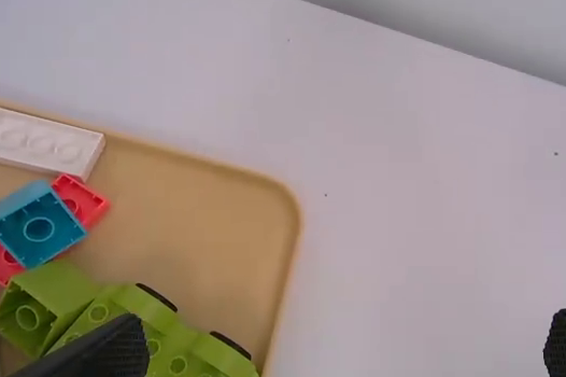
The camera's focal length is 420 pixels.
- If the gripper moved right, as seen from its wrist camera, would that carry it toward the blue block @ column 38, row 227?
(A) no
(B) yes
- (A)
- Going from the top of the image toward the bottom, which do you get to later: the white block @ column 44, row 143 or the blue block @ column 38, row 227?
(A) the white block
(B) the blue block
- (B)
